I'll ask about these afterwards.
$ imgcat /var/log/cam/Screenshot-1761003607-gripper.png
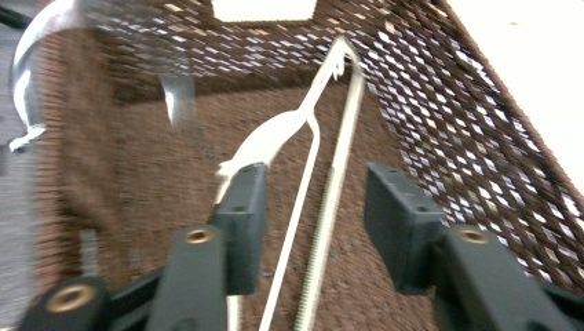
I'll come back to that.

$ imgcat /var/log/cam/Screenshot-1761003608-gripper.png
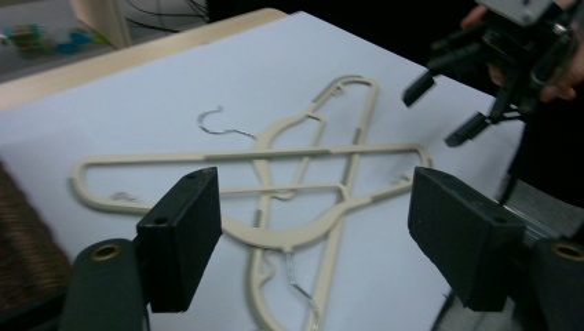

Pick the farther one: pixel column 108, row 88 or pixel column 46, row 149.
In terms of distance to the camera, between pixel column 108, row 88 and pixel column 46, row 149 the larger belongs to pixel column 108, row 88.
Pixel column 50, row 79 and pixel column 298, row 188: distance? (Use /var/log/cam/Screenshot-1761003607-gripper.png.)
As the crow flies, pixel column 50, row 79 to pixel column 298, row 188 is 181 millimeters.
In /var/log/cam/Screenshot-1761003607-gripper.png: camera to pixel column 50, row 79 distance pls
Looking through the camera, pixel column 50, row 79 is about 134 millimeters away.
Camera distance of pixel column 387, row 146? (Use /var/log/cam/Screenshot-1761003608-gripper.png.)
The depth of pixel column 387, row 146 is 394 millimeters.
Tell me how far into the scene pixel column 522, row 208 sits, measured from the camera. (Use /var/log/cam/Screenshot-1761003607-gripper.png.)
Seen from the camera, pixel column 522, row 208 lies at a depth of 198 millimeters.
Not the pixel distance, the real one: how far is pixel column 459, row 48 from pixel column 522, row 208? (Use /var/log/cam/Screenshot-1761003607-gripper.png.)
The vector from pixel column 459, row 48 to pixel column 522, row 208 has a length of 121 millimeters.
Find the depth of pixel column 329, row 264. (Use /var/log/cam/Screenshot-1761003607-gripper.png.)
The estimated depth of pixel column 329, row 264 from the camera is 240 millimeters.
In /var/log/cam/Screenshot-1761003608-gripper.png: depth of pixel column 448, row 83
Along the camera's viewing axis, pixel column 448, row 83 is 537 millimeters out.
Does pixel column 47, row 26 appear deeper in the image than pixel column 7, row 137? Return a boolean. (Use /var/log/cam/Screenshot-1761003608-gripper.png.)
true
